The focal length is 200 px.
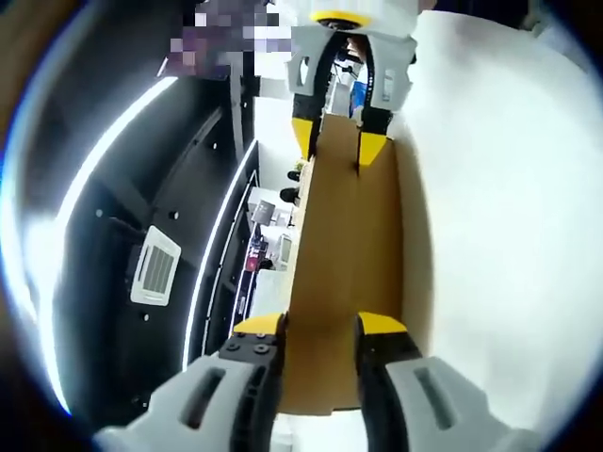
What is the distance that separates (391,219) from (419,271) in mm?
56

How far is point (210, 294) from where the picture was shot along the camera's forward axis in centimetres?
379.9

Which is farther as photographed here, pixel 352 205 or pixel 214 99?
pixel 214 99

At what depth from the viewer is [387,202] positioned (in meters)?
0.180

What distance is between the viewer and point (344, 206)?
0.534 feet

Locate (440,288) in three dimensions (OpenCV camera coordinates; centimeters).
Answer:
(8.5, 4.2, 11.2)

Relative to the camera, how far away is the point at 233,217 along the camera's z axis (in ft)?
14.872

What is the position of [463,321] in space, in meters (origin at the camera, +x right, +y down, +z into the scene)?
(0.086, 0.055, 0.082)

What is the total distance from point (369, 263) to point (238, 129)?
4557 millimetres

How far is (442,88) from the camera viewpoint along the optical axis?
0.125 meters

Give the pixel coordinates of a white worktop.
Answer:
[499, 245]

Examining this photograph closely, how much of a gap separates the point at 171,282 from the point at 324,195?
9.637 ft

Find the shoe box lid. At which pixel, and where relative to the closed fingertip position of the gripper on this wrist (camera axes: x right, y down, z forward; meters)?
[349,254], offset (0.028, -0.030, 0.024)

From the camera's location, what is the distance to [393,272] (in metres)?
0.155

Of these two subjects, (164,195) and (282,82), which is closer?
(164,195)

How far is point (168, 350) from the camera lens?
2.065 metres

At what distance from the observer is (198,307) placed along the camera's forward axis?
3.259 metres

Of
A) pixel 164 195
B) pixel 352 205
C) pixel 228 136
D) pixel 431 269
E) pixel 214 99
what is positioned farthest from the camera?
pixel 228 136

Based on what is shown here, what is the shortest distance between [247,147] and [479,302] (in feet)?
17.260
